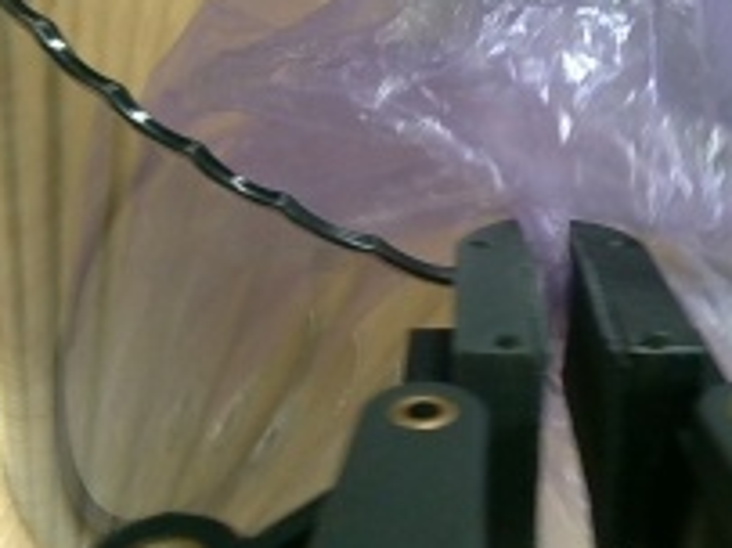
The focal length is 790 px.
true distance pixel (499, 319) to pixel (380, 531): 30 mm
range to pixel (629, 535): 77 mm
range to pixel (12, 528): 310 mm
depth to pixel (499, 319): 80 mm
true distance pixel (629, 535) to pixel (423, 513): 31 mm
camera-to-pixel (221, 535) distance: 58 mm
